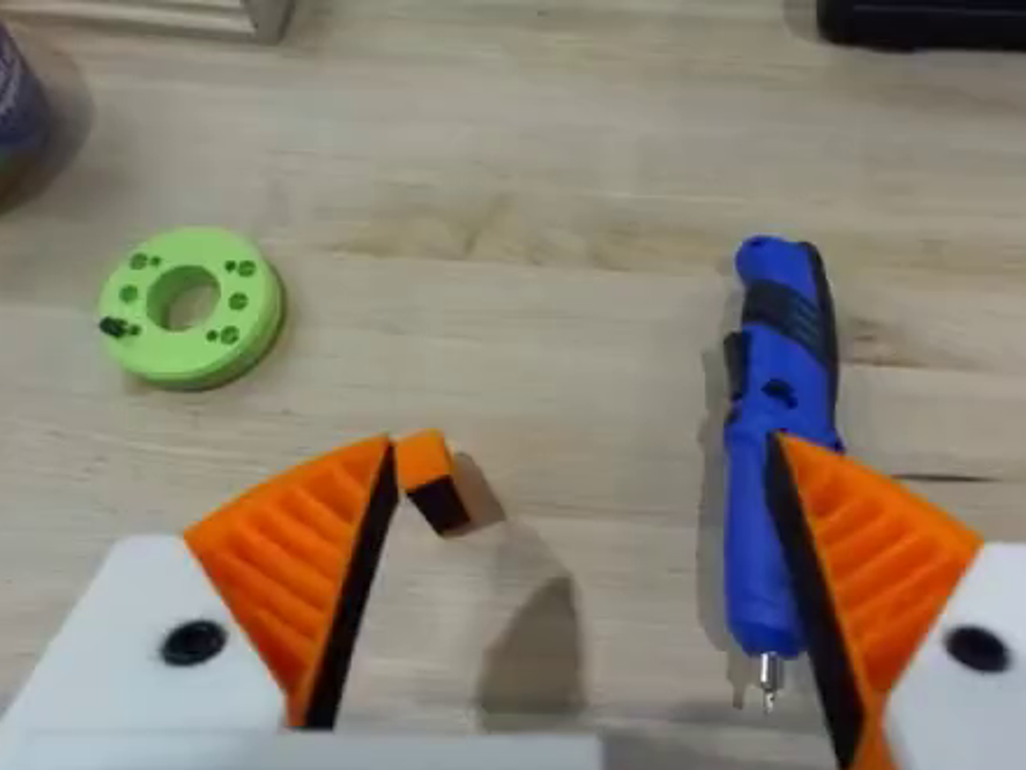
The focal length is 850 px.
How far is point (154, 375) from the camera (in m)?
0.421
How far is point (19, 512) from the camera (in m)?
0.417
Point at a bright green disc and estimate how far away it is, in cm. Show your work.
Location: (196, 357)
Edge pixels: (130, 372), (255, 247)
Apparent span = sqrt((255 - 130)^2 + (372 - 247)^2) = 177 px
Actual span ≈ 8.8 cm
Depth = focal length * actual span / apparent span = 850 * 8.8 / 177 = 42.3 cm
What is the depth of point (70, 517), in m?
0.416
